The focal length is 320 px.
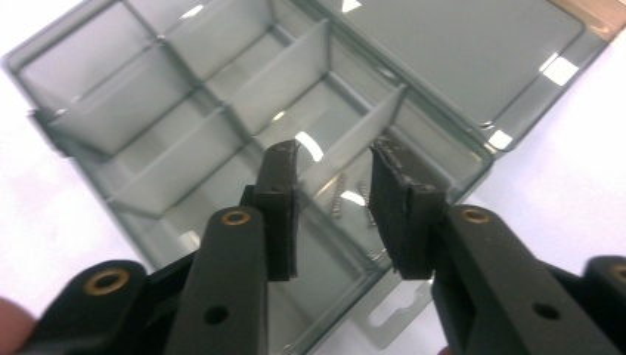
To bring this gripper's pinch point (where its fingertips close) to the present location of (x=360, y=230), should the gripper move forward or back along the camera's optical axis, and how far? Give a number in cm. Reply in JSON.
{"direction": "forward", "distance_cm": 4.8}

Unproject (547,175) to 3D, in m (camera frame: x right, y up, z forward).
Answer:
(0.121, 0.001, 0.164)

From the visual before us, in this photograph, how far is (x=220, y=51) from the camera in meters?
0.182

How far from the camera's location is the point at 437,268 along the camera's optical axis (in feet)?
0.257

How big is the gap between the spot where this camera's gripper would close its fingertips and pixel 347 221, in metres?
0.053

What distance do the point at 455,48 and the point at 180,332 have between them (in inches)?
7.74

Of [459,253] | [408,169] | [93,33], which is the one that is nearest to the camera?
[459,253]

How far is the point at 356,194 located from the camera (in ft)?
0.544

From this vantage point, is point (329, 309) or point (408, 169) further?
point (329, 309)

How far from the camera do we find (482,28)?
0.187 metres

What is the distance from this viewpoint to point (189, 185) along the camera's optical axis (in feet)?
0.548

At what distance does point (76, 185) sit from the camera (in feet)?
0.585

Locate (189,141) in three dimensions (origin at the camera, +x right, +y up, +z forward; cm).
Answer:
(-5.4, 1.6, 14.1)

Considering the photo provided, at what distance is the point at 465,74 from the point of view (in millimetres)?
179

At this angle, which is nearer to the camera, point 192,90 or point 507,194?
point 507,194

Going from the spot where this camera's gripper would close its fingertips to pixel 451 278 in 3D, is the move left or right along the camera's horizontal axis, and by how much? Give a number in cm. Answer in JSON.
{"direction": "right", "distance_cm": 2.2}

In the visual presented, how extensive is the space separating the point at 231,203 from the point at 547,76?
0.610 feet

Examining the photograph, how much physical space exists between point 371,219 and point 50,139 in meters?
0.158

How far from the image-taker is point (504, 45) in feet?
0.599

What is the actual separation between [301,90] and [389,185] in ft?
0.351

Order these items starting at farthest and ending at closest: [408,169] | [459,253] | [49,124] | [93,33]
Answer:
[93,33] → [49,124] → [408,169] → [459,253]

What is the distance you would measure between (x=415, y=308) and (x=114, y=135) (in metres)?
0.177

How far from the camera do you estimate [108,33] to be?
179mm

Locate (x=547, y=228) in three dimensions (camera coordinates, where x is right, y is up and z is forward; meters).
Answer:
(0.115, -0.025, 0.157)

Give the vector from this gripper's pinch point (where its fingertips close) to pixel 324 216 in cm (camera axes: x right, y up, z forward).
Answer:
(-0.3, -1.3, 5.1)

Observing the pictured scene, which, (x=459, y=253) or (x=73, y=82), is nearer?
(x=459, y=253)

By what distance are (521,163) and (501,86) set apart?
0.144ft
